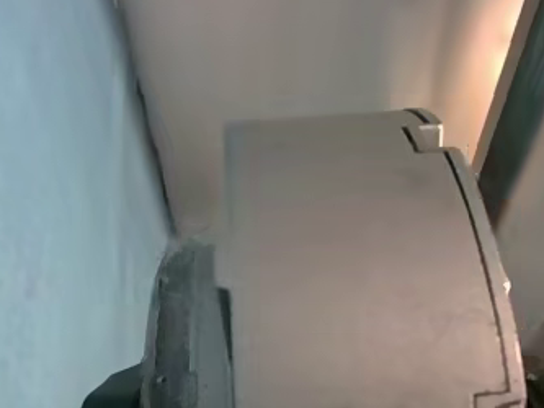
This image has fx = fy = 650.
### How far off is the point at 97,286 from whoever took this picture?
44.4 centimetres

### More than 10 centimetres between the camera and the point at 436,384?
no

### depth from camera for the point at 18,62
33.2 centimetres

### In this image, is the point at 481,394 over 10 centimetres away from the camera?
no

